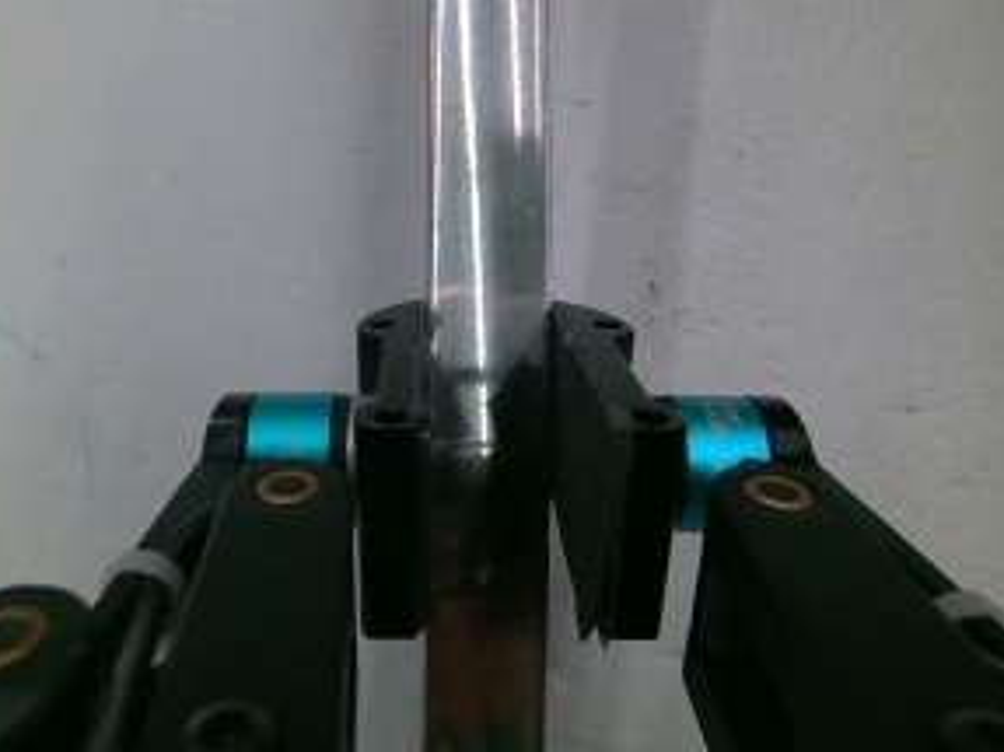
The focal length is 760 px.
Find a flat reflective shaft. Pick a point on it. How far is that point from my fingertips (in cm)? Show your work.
Where the fingertips would meet: at (481, 382), depth ≈ 11.4 cm
Flat reflective shaft: at (481, 176), depth ≈ 9.5 cm
Forward = object depth - fingertip depth = 9.5 - 11.4 = -1.9 cm
Right of the fingertips ≈ -0.2 cm
Down from the fingertips ≈ -2.7 cm
Straight-line distance = √(forward² + right² + down²) = √((-1.9)² + (-0.2)² + (-2.7)²) = 3.3 cm
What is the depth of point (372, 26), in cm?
15.1
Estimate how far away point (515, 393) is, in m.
0.089
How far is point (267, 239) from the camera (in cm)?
13.9
